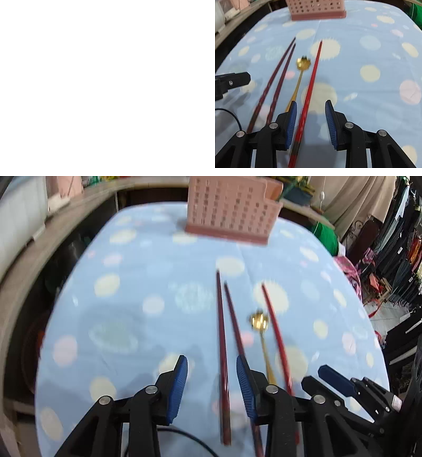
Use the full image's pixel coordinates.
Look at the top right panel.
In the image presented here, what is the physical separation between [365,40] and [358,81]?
11.0 centimetres

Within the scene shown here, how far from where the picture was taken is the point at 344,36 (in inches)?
9.29

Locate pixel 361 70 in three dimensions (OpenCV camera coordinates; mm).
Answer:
(72, -22, 179)

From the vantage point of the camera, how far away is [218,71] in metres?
0.26

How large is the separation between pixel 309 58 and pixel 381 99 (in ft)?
0.49

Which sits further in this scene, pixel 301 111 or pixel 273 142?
pixel 301 111

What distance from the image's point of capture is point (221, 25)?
1.090 feet

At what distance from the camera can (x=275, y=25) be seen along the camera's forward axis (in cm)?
34.9

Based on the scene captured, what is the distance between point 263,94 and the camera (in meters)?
0.18

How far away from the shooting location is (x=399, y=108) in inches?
5.13

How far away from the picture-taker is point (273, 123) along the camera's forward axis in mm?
77

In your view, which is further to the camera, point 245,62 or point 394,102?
point 245,62

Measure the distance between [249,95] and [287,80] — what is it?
8.4cm

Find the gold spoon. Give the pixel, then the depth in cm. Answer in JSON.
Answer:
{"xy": [300, 74], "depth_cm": 19.7}

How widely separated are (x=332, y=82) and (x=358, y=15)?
0.849ft

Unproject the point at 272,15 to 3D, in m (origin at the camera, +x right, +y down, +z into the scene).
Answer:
(-0.220, -0.328, 0.436)

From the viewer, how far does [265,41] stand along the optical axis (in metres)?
0.29

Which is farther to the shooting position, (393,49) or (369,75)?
(393,49)
